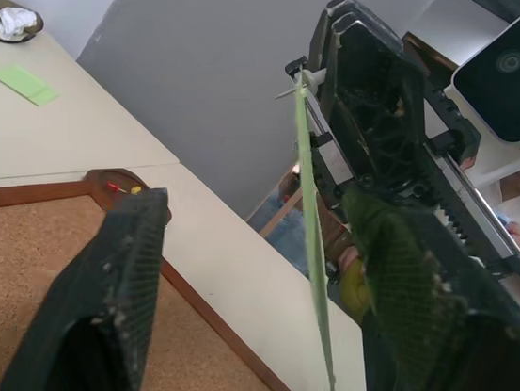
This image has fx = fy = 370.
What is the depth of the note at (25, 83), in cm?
46.6
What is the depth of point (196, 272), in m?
0.394
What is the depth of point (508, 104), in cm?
12.5
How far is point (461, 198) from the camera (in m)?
0.103
